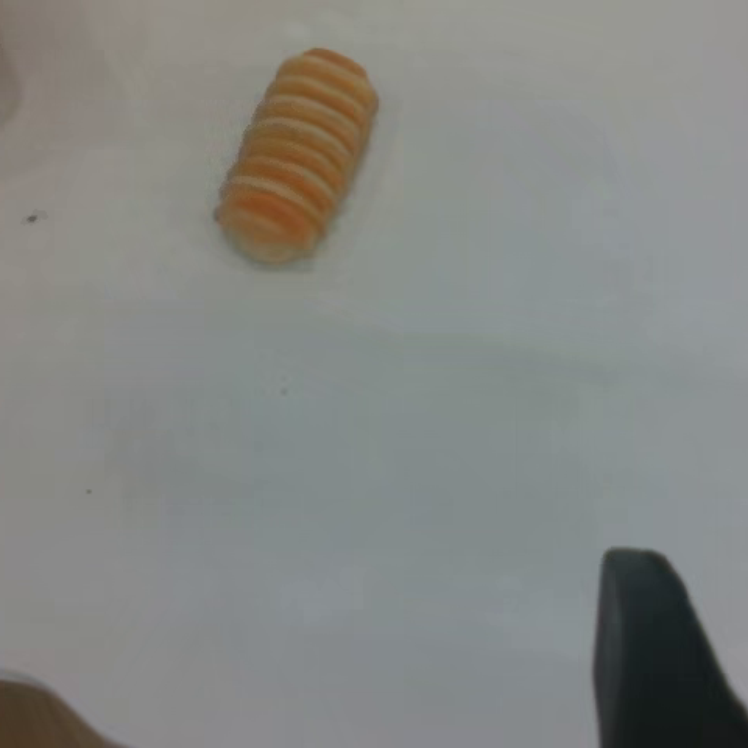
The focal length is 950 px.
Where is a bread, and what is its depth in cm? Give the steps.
Position in the image: (299, 155)
Edges: (244, 134), (352, 181)
Span in the image = sqrt((352 - 244)**2 + (181 - 134)**2) = 118 px
True span ~ 6.5 cm
Depth = focal length * true span / span in the image = 950 * 6.5 / 118 = 52.3 cm
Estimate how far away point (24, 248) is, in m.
0.521
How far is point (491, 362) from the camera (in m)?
0.503
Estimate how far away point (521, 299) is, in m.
0.525
